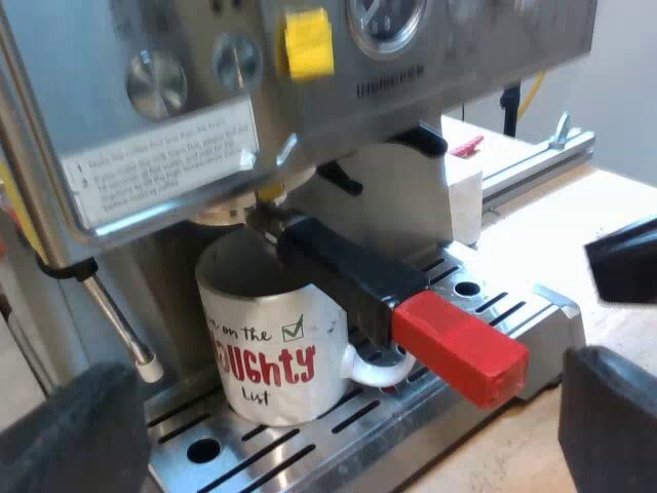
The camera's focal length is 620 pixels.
1. If the photo is flipped horizontally, on which side of the white mug would the red block seen at (x=470, y=354) appear: left or right?
Left
2. After a horizontal flip of the image, would the white mug sit on the left side of the red block seen at (x=470, y=354)?
No
3. Suppose the white mug and the red block seen at (x=470, y=354) traded spots. Would the white mug then be farther from the camera than the red block seen at (x=470, y=354)?
No
